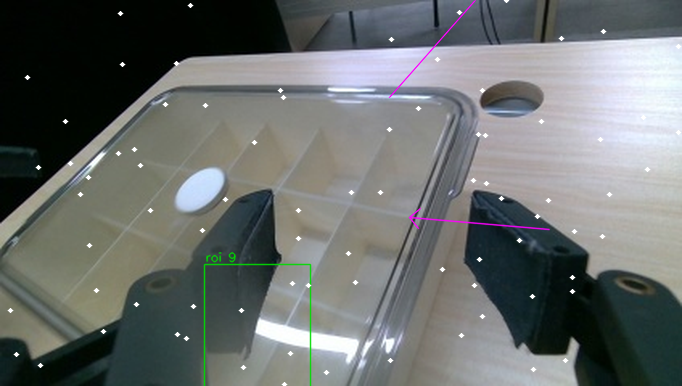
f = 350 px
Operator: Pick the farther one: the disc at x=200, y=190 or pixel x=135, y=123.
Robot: pixel x=135, y=123
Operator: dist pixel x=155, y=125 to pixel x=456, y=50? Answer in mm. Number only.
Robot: 310
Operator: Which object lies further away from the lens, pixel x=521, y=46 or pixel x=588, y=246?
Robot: pixel x=521, y=46
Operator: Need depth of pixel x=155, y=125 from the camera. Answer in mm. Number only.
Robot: 326
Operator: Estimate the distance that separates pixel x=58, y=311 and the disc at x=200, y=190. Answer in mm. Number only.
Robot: 105
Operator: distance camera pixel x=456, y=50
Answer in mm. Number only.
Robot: 367
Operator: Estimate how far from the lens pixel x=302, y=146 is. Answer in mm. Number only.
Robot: 297
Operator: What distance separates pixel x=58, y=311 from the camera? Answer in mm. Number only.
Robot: 201
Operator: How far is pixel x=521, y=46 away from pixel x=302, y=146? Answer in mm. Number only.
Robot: 238
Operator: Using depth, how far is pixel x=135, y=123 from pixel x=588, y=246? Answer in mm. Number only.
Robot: 364
